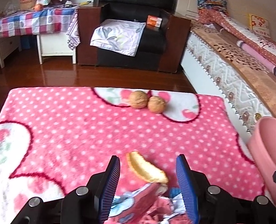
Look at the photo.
[request] From this vantage point, how far off is the peel seen at (146,169) (inches)? A rough figure will do.
[reply] 9 in.
[request] What's the distance to the made bed seen at (271,75) from the camera position (inches)? A rough figure will do.
[reply] 27 in.
[request] What's the camera depth reading for point (89,154) (inches)? A rough figure will do.
[reply] 10 in.
[request] Which is more close to camera, the black armchair seen at (154,42) or the blanket seen at (64,140)?
[reply] The blanket.
[request] Checking: how far is the black armchair seen at (154,42) from the blanket seen at (64,140) (inches)? A rough figure will do.
[reply] 48 in.
[request] Distance of point (185,1) relative to the made bed seen at (271,75) (inches)? A rough figure will do.
[reply] 54 in.
